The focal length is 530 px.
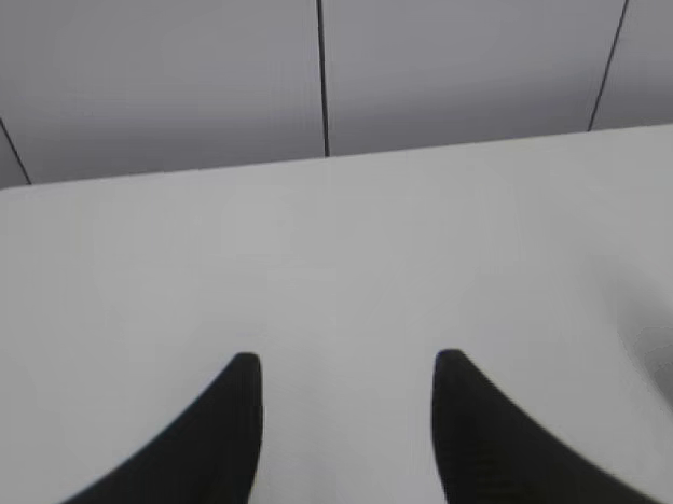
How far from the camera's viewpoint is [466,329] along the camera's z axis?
0.441 metres

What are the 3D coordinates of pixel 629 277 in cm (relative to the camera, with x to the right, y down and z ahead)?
(26.6, 2.3, 48.8)

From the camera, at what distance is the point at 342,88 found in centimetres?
67.0

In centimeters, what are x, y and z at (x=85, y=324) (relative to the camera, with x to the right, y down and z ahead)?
(-21.1, 6.1, 45.3)

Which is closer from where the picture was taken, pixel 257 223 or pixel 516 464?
pixel 516 464

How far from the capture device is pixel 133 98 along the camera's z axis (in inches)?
25.13

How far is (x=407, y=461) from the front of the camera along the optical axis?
353 mm

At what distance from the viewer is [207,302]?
1.544 feet

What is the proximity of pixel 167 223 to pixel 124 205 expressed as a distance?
66mm

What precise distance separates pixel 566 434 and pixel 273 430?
0.199 m

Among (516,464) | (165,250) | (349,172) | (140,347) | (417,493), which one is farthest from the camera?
(349,172)

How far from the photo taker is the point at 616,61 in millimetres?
694

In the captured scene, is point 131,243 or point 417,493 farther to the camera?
point 131,243

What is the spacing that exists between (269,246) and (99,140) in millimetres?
298

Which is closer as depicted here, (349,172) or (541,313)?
(541,313)

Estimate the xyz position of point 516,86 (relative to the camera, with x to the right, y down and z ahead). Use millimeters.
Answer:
(237, -218, 696)

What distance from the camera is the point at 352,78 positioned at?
0.662 m

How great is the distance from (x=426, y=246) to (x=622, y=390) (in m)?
0.208

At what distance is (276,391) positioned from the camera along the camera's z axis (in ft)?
1.303

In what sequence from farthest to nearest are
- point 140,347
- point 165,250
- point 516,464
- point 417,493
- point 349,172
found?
point 349,172 → point 165,250 → point 140,347 → point 417,493 → point 516,464

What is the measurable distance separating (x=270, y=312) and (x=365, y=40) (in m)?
0.366

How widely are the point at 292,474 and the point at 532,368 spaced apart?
0.195 meters

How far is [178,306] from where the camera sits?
46.8cm
